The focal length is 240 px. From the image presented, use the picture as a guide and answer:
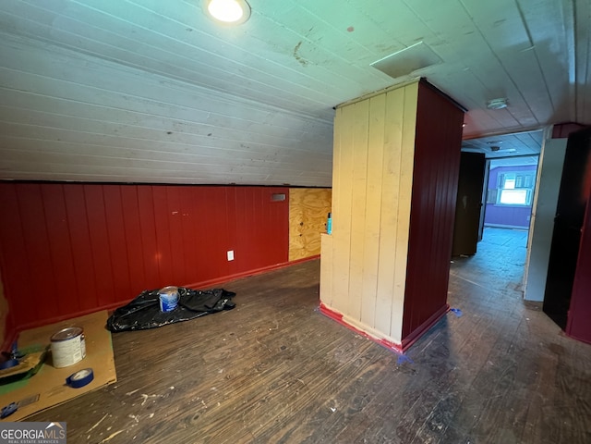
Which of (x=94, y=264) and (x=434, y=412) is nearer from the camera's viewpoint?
(x=434, y=412)

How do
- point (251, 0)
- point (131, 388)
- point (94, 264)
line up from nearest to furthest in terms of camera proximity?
point (251, 0), point (131, 388), point (94, 264)

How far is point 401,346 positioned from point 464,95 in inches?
76.2

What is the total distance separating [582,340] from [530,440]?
4.61ft

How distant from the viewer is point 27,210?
2.01 m

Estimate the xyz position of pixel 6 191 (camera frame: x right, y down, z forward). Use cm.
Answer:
(-228, -24, 192)

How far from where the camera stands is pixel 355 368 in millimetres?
1683

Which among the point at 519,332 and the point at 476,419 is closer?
the point at 476,419

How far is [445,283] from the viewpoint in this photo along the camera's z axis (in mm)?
2377

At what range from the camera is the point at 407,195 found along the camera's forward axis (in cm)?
168

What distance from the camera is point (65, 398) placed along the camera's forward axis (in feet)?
4.63

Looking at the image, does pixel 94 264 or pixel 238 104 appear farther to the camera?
pixel 94 264

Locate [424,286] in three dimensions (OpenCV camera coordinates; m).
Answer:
(1.07, 0.53, 2.02)

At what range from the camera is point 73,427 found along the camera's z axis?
1250 millimetres

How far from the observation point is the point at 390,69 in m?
1.45

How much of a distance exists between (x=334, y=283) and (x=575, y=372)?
1713 millimetres

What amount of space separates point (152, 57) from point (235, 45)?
468 mm

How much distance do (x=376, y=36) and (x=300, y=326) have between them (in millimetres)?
2108

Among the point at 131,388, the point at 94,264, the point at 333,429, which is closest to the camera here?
the point at 333,429

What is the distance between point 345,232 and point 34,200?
104 inches

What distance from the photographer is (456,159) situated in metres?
2.16

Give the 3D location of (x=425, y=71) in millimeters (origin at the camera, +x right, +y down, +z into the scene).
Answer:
(783, -905, 1469)

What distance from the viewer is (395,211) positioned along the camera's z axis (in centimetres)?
175
